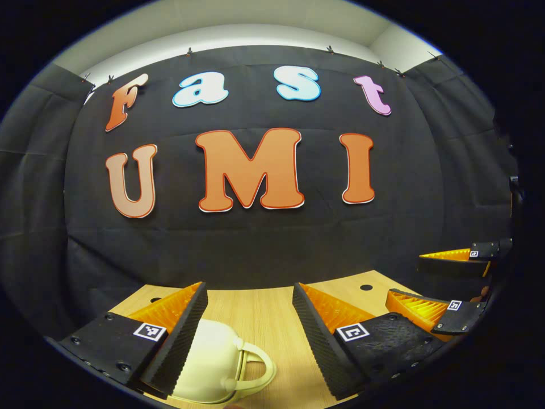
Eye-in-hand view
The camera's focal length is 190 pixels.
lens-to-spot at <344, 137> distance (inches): 25.2
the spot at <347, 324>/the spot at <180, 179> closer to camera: spot at <347, 324>
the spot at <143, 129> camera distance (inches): 22.6
